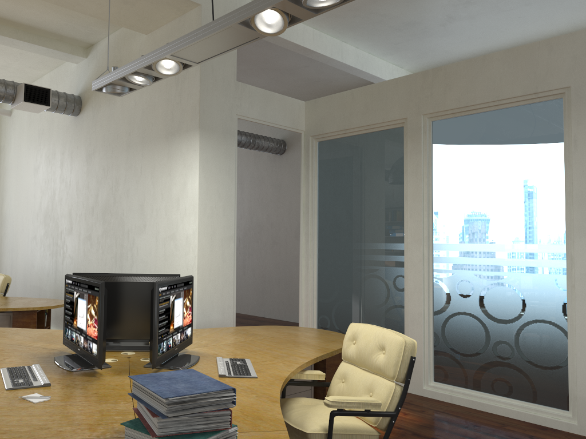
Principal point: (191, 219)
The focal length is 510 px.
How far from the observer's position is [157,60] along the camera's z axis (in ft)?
12.4

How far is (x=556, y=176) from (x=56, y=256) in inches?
258

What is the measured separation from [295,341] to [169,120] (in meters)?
2.98

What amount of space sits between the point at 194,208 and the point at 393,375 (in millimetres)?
2952

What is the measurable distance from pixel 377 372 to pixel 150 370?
4.52 feet

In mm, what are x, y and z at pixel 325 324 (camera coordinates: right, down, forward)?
(1661, 1311, 6302)

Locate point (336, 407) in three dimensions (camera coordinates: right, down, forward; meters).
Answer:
(0.79, 1.02, 2.76)

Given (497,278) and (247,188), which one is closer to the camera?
(497,278)

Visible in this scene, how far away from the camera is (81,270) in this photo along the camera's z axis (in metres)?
7.44

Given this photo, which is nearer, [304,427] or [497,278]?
[304,427]

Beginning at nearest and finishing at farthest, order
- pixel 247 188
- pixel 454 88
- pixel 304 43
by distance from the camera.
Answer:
pixel 454 88, pixel 304 43, pixel 247 188

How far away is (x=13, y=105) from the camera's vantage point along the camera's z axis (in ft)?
23.4

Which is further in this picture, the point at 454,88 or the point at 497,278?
the point at 454,88

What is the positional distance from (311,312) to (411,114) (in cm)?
264

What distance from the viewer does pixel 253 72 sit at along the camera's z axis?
28.0 feet

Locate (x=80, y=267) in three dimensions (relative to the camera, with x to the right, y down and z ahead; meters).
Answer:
(-1.64, 0.70, 7.47)

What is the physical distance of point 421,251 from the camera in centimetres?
532

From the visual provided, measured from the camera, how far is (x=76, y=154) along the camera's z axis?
25.4 feet

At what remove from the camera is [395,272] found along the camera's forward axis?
5.62 metres

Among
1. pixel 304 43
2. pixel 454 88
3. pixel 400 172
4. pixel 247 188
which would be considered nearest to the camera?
pixel 454 88

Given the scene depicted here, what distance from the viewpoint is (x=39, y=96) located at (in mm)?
7004

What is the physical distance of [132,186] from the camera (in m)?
6.46

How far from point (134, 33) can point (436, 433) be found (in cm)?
556
